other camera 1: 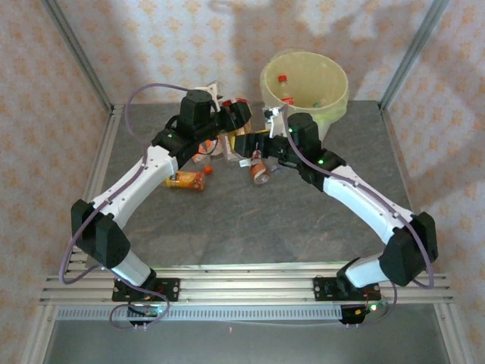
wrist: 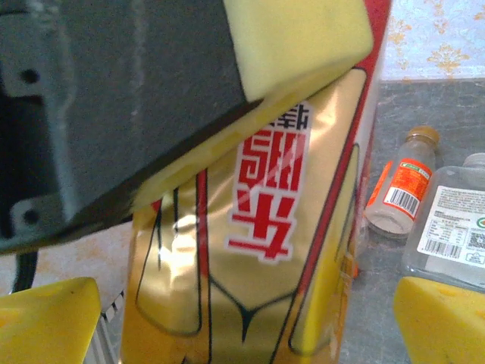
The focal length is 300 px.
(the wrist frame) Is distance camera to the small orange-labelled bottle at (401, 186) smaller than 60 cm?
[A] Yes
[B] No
A

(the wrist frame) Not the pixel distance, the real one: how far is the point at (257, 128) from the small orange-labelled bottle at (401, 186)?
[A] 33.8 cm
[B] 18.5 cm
A

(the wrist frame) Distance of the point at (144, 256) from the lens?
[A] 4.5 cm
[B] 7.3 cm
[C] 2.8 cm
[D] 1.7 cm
B

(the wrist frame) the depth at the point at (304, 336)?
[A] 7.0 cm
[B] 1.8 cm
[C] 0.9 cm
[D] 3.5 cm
A

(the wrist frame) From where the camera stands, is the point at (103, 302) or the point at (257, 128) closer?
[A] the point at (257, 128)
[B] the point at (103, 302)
A

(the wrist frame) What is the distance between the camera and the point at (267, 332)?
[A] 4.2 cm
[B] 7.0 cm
B

